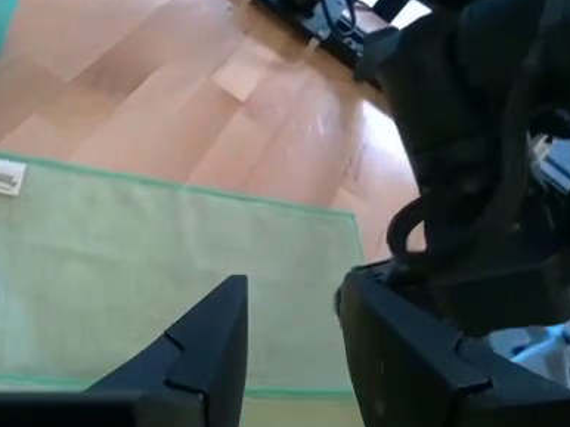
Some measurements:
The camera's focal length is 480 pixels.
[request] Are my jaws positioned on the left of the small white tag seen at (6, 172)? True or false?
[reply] false
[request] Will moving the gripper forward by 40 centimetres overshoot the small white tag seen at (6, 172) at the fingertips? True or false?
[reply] true
